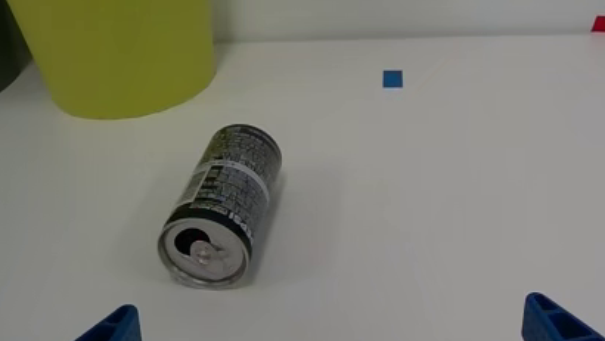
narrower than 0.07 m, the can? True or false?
true

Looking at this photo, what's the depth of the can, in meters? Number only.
0.318

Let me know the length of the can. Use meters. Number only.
0.112

